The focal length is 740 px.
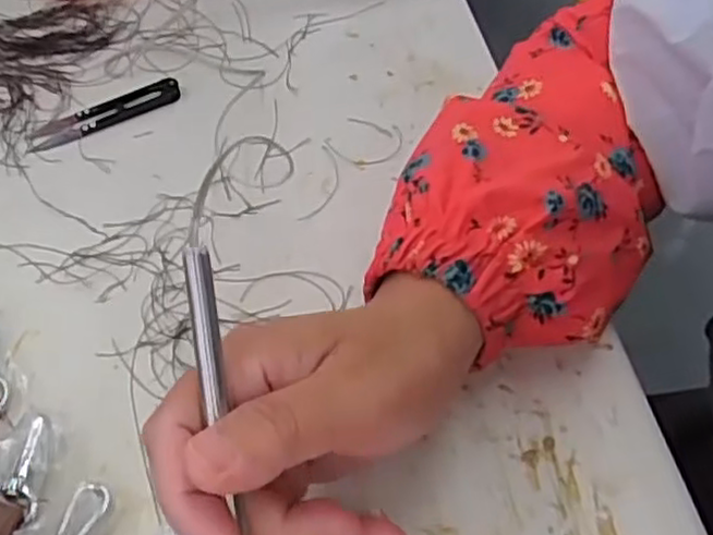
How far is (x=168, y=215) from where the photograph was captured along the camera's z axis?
1.316 ft

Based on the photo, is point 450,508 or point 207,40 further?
point 207,40

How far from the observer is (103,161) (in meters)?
0.42

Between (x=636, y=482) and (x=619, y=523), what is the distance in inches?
0.72

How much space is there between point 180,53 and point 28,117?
111 mm

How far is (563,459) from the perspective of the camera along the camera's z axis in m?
0.33

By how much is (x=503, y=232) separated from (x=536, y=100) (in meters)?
0.09

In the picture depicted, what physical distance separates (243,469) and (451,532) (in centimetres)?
12.2

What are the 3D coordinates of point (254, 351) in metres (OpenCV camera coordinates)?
(-0.034, 0.027, 0.247)

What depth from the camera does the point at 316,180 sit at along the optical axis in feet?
1.38

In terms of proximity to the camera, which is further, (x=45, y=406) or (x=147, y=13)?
(x=147, y=13)

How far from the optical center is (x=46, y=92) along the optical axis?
17.93 inches

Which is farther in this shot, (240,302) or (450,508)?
(240,302)

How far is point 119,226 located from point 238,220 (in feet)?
0.22

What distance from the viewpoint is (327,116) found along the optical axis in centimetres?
44.9

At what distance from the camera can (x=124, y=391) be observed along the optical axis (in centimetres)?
34.0

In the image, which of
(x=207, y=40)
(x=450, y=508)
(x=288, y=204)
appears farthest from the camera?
(x=207, y=40)

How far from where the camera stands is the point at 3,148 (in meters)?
0.42

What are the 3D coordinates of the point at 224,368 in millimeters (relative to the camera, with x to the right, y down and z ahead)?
(-43, 32, 239)

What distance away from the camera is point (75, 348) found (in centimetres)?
35.0

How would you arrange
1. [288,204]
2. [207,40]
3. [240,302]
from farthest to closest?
[207,40] > [288,204] > [240,302]

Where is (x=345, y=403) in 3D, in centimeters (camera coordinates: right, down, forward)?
(-0.5, 4.1, 23.8)

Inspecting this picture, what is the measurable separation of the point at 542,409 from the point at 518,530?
0.05 meters
